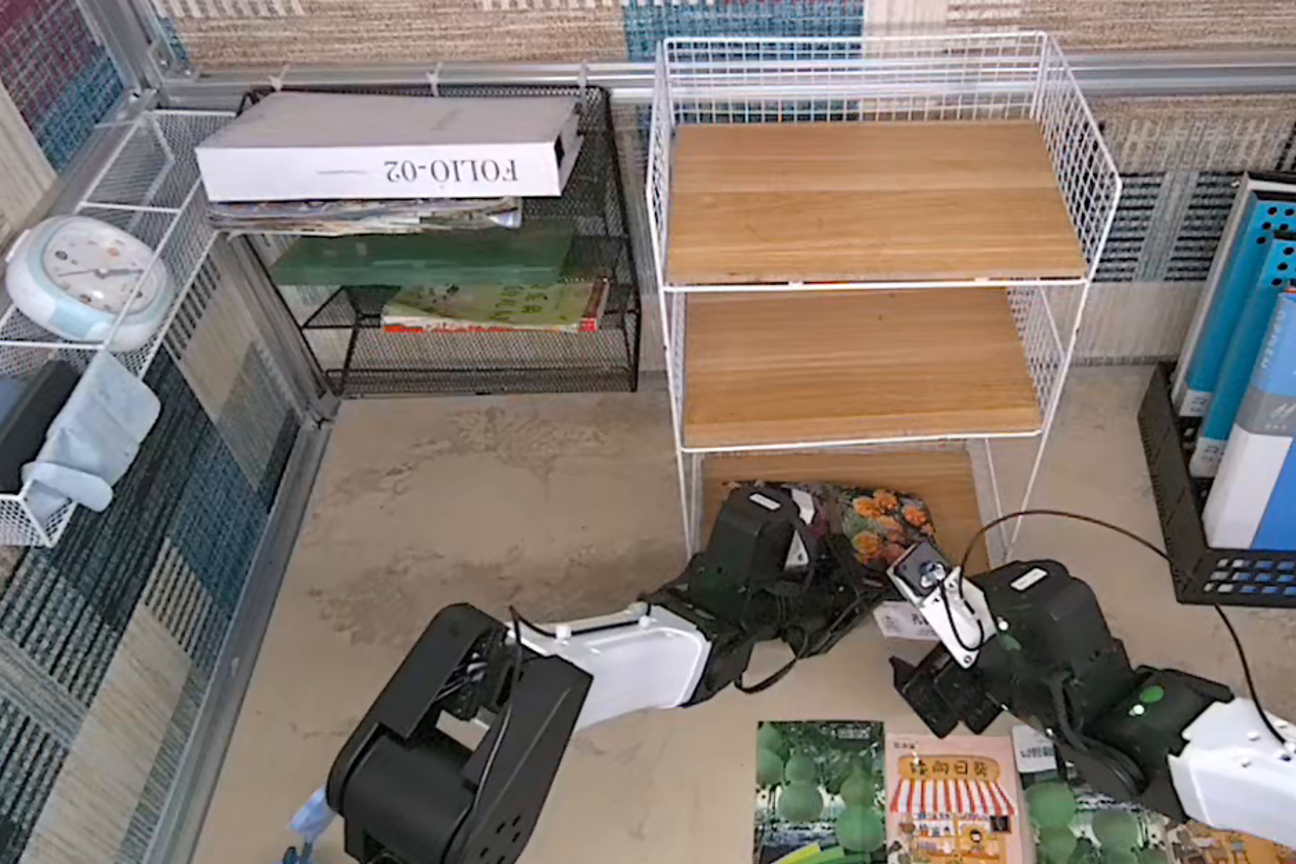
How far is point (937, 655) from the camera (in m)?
0.779
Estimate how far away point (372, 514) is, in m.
1.119
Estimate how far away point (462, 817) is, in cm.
51.3
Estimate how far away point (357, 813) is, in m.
0.532
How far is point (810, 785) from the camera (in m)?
0.915
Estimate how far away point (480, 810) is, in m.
0.513
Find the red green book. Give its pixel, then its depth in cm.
(543, 306), 102.8 cm
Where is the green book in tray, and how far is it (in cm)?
(534, 256), 103.3 cm
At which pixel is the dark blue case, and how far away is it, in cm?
(3, 426), 66.5 cm
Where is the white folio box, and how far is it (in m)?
(416, 147), 0.807 m
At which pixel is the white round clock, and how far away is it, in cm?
(89, 279), 76.0 cm
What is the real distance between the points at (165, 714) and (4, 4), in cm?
60.1
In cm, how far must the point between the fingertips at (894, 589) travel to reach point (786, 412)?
19.9
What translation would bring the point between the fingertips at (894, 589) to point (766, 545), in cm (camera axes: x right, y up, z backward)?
-11.4, 5.0, 16.3
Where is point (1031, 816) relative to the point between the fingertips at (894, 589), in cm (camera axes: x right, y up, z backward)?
11.1, -18.9, 5.0
